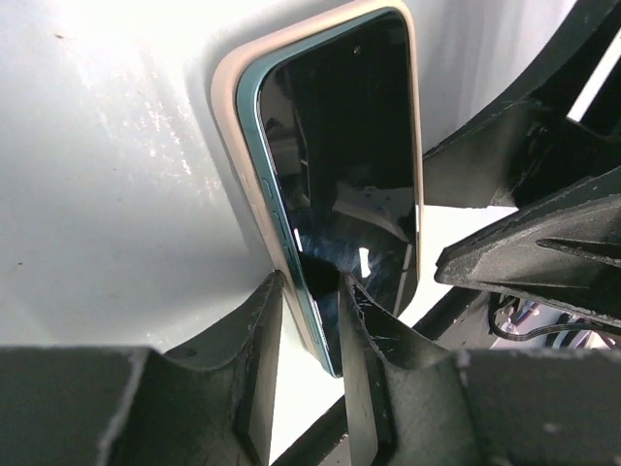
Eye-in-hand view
> Which of the two, the beige phone case at pixel (x=234, y=116) or the spot at (x=322, y=340), is further from the camera?
spot at (x=322, y=340)
> What's the range from the camera to the spot at (x=560, y=153)? Report lengths in centimetres.
18.0
> camera to the spot at (x=245, y=94) distance pls
Report lengths in centimetres.
10.2
> Tell me how far it is between the beige phone case at pixel (x=234, y=116) and the spot at (x=179, y=31). Report lengths in centimetres.
2.5
> How far away from the viewer does the spot at (x=245, y=444) sit? Report lengths in centimetres.
7.2
> Quick sanity check: the spot at (x=179, y=31) more than 7 centimeters out from the camera? (Y/N)
Y
> From where this photo was taken, how far away is the spot at (x=77, y=339)? Report lengths in centimetres.
10.7
